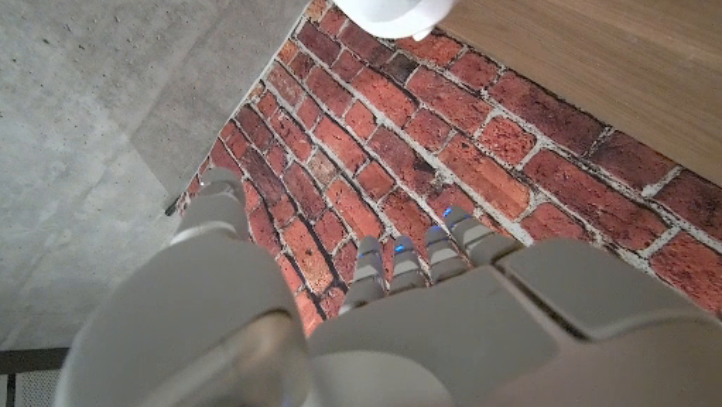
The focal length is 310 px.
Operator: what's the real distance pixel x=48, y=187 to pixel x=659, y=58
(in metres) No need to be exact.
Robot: 1.22
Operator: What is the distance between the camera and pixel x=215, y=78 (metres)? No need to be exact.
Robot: 0.88
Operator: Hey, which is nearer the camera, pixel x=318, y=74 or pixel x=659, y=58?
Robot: pixel x=659, y=58
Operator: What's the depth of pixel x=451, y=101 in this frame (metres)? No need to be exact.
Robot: 0.62
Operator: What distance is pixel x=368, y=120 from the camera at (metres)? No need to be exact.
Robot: 0.71
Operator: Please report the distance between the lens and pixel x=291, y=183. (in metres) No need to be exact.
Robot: 0.79
